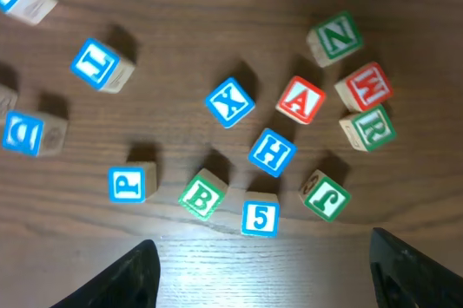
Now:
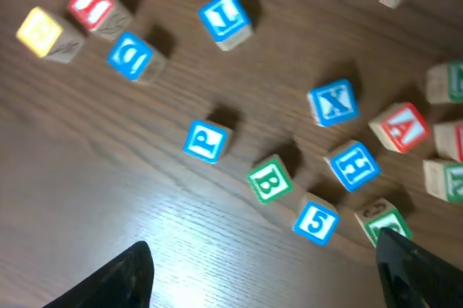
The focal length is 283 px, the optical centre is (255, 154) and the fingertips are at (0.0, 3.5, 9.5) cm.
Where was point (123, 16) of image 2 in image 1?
[3, 98]
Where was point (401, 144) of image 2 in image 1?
[305, 116]
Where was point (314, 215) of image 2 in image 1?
[255, 212]
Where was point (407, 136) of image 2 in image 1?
[307, 107]
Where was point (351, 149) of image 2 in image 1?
[262, 138]
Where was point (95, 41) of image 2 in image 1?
out of view
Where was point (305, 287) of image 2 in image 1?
[285, 279]
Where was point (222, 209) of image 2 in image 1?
[177, 238]
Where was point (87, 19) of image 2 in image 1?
out of view
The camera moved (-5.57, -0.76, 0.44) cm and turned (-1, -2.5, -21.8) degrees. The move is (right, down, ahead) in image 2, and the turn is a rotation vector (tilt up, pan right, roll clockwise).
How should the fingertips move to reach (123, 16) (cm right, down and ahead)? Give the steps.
Match in image 1: (3, 98)
Lens distortion: small
Without the rotation = (3, 98) rotated by (1, 2.5, 21.8) degrees = (61, 10)
Disparity in x = 61 − 123 = -62 px
Pixels from centre = 61 − 255 = -194 px
Depth = (focal length × move right − pixels from centre × move ahead) / disparity = (283 × (-5.57) − (-194) × 0.44) / (-62) = (-1576.31 − (-85.36)) / (-62) = -1490.95 / (-62) = 24.0 cm
Right of the camera ≈ -11.3 cm
Down from the camera ≈ -11.9 cm
From the fingertips = (right, down, depth) − fingertips = (-11.3, -11.9, 24.0) − (0.0, 3.5, 9.5) = (-11.3, -15.4, 14.5) cm
Between the fingers? no
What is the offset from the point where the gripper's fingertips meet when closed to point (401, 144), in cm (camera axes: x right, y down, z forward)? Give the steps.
Match in image 1: (305, 116)
Lens distortion: small
Without the rotation = (305, 116) rotated by (1, 2.5, 21.8) degrees = (329, 135)
Disparity in x = 329 − 401 = -72 px
Pixels from centre = 329 − 255 = 74 px
Depth = (focal length × move right − pixels from centre × move ahead) / disparity = (283 × (-5.57) − 74 × 0.44) / (-72) = (-1576.31 − 32.56) / (-72) = -1608.87 / (-72) = 22.3 cm
Right of the camera = (x − centre x) × depth / focal length = (401 − 255) × 22.3 / 283 = 11.5 cm
Down from the camera = (y − centre y) × depth / focal length = (144 − 154) × 22.3 / 283 = -0.8 cm
From the fingertips = (right, down, depth) − fingertips = (11.5, -0.8, 22.3) − (0.0, 3.5, 9.5) = (11.5, -4.3, 12.8) cm
Between the fingers? no
